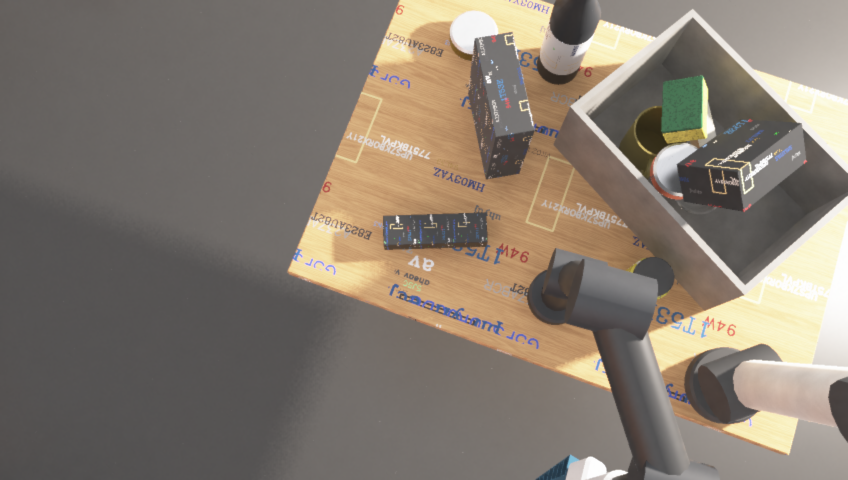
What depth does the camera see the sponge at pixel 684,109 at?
1.18 metres
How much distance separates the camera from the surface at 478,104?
1.26 metres
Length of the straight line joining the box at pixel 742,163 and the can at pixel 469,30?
0.53 metres
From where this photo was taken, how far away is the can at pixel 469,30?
1.37 metres
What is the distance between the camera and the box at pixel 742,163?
1.08 metres
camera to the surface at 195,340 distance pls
2.03 metres
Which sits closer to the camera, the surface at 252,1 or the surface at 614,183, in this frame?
the surface at 614,183
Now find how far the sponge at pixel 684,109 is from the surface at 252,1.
1.48 metres
